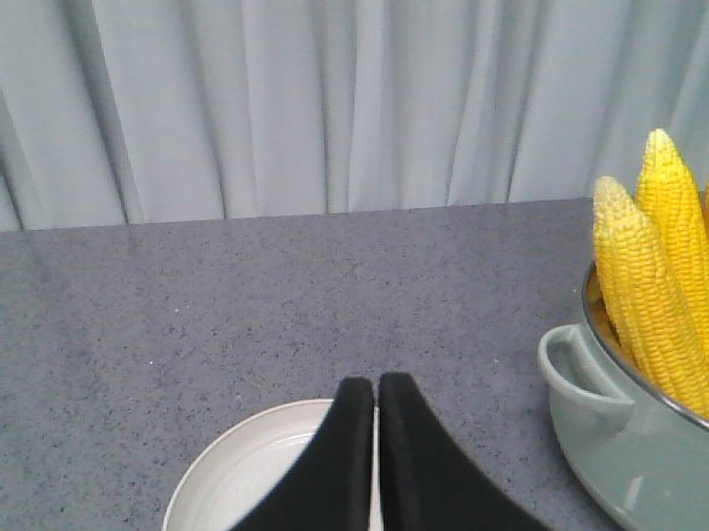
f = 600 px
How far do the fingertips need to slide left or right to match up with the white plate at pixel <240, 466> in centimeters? Approximately 9.6 cm left.
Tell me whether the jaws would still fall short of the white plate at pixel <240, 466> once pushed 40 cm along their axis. Nope.
